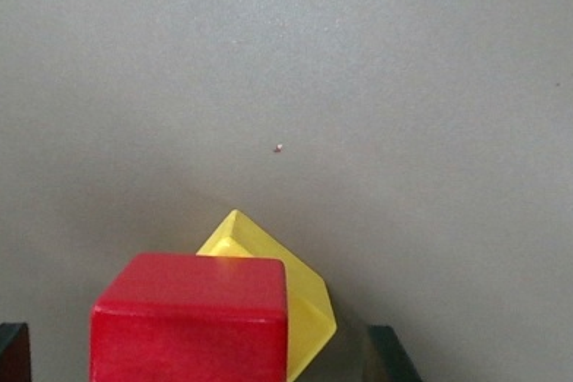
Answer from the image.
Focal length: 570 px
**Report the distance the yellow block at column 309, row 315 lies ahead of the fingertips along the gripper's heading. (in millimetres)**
The along-axis distance from the fingertips to the yellow block at column 309, row 315 works out to 24 mm.

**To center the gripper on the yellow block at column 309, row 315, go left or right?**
With respect to the fingers, the yellow block at column 309, row 315 is located on the right.

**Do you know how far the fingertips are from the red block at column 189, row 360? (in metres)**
Distance from the claw tips to the red block at column 189, row 360 is estimated at 0.027 m.

